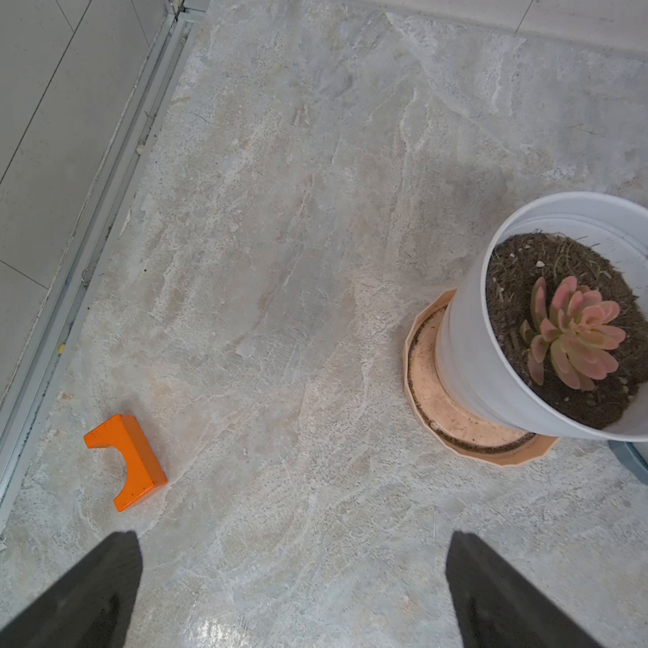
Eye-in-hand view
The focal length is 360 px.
Robot self-check: advance 6 centimetres in gripper direction; still short of the pink succulent at (576,333)? Answer in JSON. Answer: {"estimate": true}
sideways move needed to align with the pink succulent at (576,333)? Measure in centimeters. Answer in JSON. Count right as positive. Answer: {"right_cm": 16.3}
